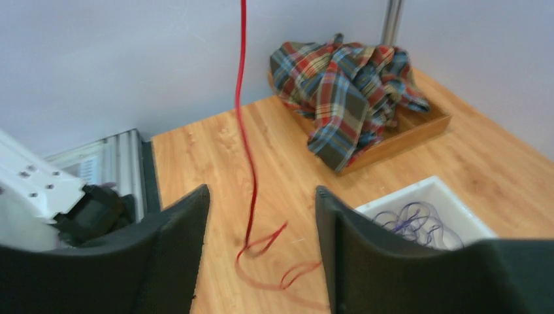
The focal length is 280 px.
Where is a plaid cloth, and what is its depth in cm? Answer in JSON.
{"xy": [343, 83], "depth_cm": 50.3}
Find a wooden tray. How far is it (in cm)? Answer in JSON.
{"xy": [420, 127], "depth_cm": 54.2}
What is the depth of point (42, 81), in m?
0.56
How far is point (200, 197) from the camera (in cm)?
12.4
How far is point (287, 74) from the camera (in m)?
0.57
